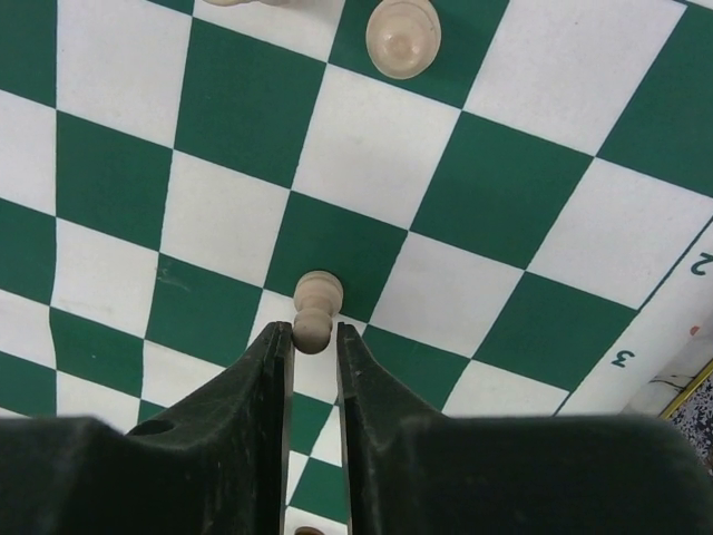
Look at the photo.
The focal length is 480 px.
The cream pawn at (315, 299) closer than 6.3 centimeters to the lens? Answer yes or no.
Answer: no
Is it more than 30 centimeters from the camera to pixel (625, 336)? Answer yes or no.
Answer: no
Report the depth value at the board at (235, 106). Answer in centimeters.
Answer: 13.3 centimeters
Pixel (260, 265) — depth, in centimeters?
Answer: 15.7 centimeters
